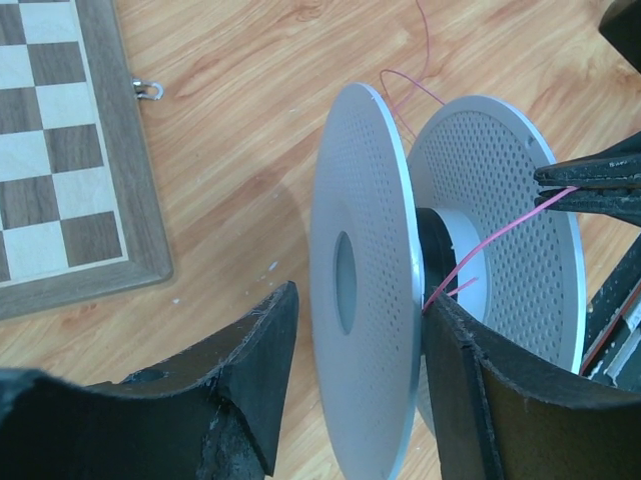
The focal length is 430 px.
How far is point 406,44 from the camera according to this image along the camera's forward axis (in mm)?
390

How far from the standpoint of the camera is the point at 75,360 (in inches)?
11.33

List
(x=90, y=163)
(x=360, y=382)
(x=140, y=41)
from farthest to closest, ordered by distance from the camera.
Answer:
(x=140, y=41) → (x=90, y=163) → (x=360, y=382)

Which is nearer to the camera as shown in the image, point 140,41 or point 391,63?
point 140,41

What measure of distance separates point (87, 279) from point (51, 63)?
0.483 feet

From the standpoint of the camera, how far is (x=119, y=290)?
0.279 metres

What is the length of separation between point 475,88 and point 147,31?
11.09 inches

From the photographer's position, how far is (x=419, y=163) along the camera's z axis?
10.50 inches

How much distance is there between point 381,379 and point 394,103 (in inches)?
10.88

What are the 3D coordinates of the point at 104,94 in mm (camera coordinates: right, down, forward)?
(-143, -98, 305)

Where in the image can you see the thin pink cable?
(482, 245)

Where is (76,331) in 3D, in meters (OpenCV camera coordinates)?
(-0.155, 0.059, 0.292)

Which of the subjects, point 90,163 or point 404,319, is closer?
point 404,319

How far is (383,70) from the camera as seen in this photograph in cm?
37.8

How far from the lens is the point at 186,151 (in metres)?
0.331

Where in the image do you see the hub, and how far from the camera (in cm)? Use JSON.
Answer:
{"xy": [437, 245], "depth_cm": 19.9}

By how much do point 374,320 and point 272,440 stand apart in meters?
0.069

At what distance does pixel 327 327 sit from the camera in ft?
0.812

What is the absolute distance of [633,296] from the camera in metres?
0.378
